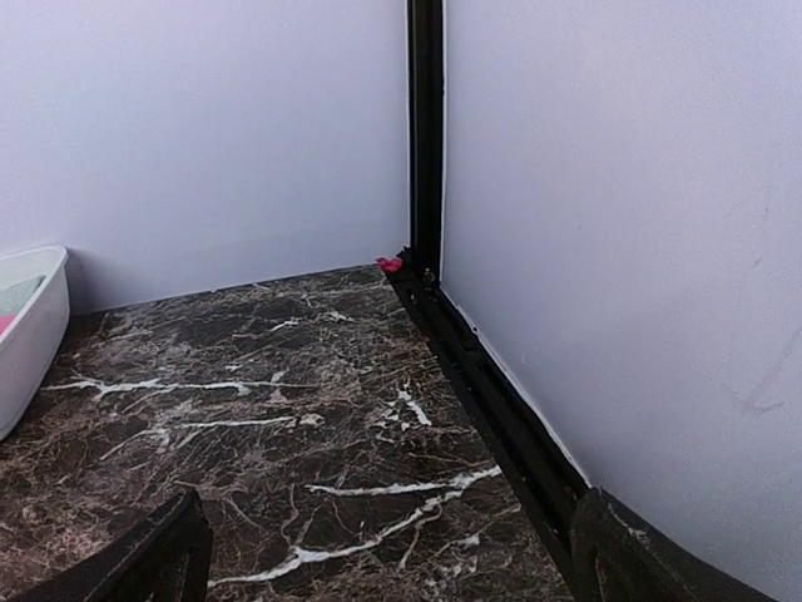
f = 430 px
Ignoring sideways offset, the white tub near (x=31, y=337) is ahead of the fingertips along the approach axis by 17 cm.
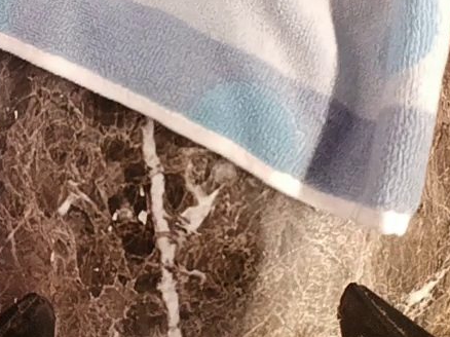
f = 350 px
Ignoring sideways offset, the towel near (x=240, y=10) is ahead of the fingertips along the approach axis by 7 cm.
